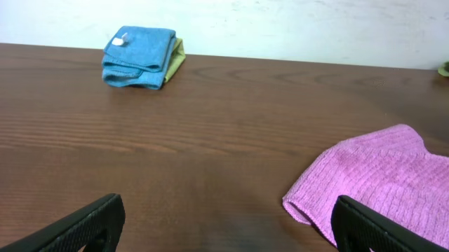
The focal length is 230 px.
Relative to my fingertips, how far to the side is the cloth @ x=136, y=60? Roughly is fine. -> left by 17 centimeters
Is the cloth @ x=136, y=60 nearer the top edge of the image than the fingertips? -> yes
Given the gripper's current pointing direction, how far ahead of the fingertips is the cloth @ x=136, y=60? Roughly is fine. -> 37 centimeters
